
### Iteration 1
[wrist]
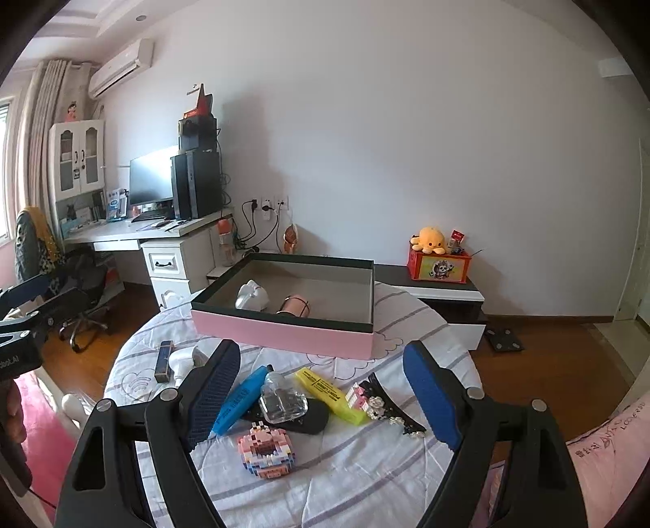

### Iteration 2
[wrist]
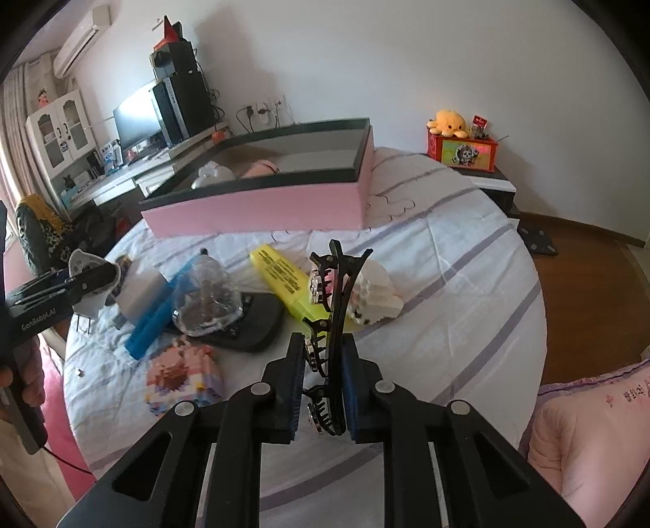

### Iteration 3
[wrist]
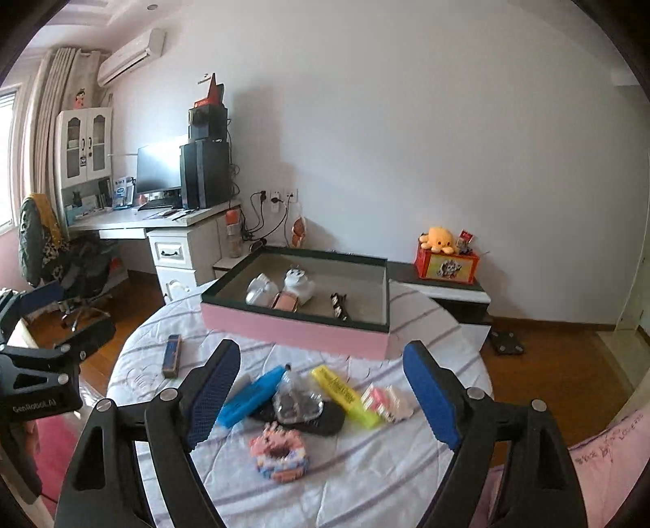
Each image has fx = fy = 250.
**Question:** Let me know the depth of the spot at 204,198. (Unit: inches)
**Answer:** 46

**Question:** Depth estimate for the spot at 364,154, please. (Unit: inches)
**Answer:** 48

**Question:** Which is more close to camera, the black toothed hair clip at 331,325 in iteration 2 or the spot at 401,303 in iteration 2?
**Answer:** black toothed hair clip at 331,325 in iteration 2

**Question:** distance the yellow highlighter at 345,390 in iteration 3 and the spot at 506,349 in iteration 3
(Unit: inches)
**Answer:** 61

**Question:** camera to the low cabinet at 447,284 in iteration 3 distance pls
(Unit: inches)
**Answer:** 47

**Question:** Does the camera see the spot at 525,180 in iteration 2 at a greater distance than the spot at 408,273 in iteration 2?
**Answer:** Yes

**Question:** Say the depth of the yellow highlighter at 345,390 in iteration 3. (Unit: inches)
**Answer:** 10

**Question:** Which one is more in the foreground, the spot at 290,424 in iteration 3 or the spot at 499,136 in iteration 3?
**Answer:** spot at 290,424 in iteration 3

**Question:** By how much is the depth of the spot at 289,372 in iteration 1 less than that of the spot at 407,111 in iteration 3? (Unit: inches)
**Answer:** 30

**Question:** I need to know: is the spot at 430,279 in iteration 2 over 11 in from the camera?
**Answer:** No

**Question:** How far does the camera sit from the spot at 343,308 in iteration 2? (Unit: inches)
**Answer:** 4

